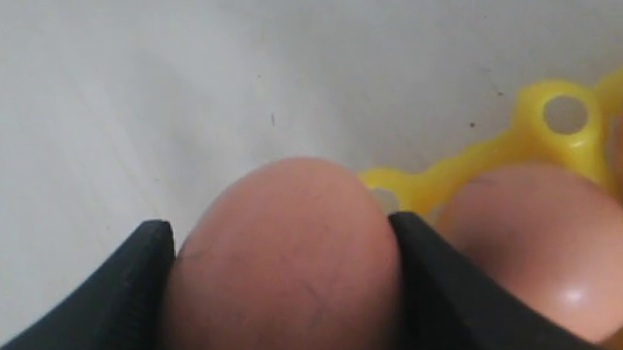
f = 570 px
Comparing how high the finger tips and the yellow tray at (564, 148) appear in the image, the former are lower.
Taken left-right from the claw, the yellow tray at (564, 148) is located 6.5 centimetres right.
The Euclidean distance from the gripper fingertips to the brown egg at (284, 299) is 3.2 centimetres.
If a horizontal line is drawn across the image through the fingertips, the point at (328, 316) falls below it.
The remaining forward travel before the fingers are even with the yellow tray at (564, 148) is 1.7 centimetres.
